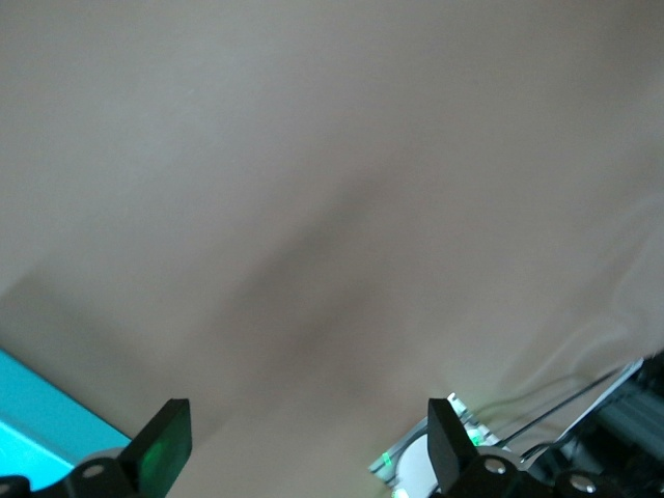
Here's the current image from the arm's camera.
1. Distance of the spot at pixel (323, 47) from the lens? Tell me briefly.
19.6 in from the camera.
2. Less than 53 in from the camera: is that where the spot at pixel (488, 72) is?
yes
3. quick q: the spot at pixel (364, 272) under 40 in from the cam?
yes
